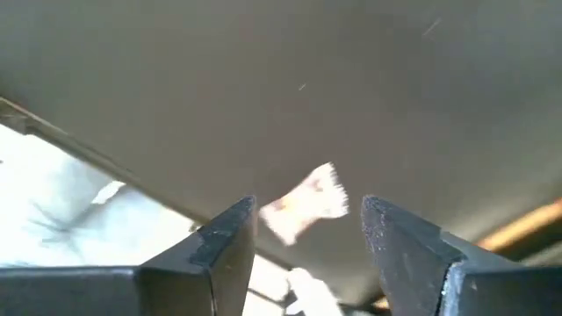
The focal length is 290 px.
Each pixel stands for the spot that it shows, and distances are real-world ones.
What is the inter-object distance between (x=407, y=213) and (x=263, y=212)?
0.577ft

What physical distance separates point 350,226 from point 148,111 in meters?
0.19

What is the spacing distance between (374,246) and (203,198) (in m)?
0.20

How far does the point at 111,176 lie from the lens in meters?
0.27

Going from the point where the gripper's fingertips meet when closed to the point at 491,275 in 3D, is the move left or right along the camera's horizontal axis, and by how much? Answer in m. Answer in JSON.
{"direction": "right", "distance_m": 0.024}

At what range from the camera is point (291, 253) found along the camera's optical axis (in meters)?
0.27

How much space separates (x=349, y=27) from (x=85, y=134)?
0.23m

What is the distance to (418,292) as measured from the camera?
69mm

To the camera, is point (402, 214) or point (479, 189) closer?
point (402, 214)

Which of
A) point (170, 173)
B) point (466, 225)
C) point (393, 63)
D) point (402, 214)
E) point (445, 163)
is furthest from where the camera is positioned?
point (170, 173)

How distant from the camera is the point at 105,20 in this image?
0.605ft

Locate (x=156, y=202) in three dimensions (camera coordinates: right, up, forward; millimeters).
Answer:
(-129, -44, 282)

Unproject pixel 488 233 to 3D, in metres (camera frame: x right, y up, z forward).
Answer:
(0.151, -0.056, 0.211)

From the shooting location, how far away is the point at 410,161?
0.19 meters

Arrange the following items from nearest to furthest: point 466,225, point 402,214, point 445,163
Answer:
point 402,214 → point 445,163 → point 466,225

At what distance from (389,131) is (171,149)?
0.17m

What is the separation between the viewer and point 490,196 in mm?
194

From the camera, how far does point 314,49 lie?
167mm

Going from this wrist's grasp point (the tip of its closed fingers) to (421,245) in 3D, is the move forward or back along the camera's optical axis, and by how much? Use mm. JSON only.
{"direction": "back", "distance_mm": 42}

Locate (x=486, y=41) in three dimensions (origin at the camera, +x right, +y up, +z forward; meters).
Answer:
(0.103, 0.060, 0.146)

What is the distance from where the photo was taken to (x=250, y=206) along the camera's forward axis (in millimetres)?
93

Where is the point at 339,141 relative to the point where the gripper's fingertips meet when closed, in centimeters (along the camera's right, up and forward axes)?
(2.6, 3.0, 8.8)

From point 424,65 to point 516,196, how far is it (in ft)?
0.37

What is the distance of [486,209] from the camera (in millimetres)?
200

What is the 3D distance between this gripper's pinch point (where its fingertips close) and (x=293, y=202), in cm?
12.7

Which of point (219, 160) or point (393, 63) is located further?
point (219, 160)

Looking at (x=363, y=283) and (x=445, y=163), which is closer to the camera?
(x=445, y=163)
